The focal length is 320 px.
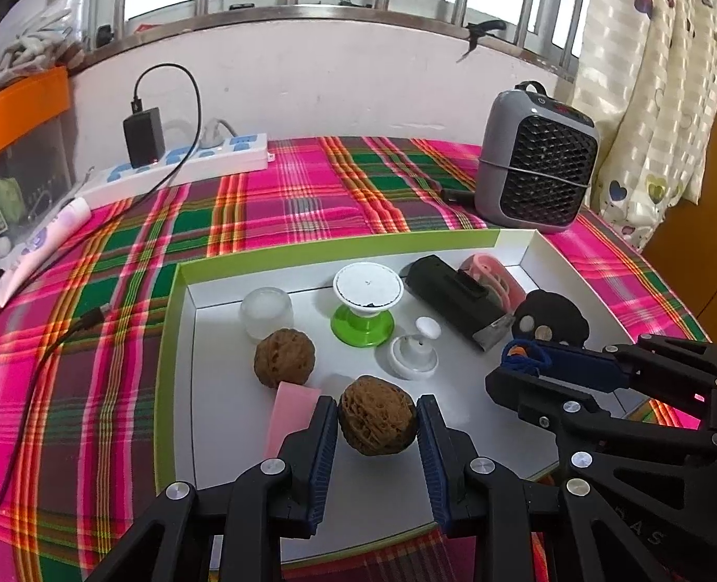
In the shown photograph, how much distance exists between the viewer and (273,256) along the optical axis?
16.7 centimetres

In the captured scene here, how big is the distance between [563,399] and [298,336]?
0.115m

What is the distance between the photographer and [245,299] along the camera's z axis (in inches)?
6.17

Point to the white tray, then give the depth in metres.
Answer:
[480,245], 0.204 metres

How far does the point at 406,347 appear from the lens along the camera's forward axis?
0.144m

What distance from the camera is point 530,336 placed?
0.161 meters

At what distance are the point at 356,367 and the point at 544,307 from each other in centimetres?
11.0

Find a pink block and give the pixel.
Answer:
(292, 418)

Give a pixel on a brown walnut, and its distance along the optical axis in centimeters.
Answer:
[376, 421], 10.1 centimeters

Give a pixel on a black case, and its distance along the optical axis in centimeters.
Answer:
[454, 301], 16.9 centimeters

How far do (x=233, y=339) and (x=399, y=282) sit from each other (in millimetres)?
92

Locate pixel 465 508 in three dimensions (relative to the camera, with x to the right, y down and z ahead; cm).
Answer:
(2.5, 5.1, 6.0)

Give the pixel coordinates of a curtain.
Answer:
[652, 84]

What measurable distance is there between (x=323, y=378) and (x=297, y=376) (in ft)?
0.074

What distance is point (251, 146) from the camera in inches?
12.75

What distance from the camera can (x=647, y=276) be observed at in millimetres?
264

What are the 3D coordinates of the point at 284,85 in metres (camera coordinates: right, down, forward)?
(-0.117, -0.319, 0.413)

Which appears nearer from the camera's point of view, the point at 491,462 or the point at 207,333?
the point at 491,462

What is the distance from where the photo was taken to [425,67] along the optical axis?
17.18 inches

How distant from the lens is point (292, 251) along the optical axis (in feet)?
0.556

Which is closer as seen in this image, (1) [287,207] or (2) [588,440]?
(2) [588,440]

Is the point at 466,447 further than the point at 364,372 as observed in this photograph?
No

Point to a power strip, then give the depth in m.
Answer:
(184, 165), 0.299 m
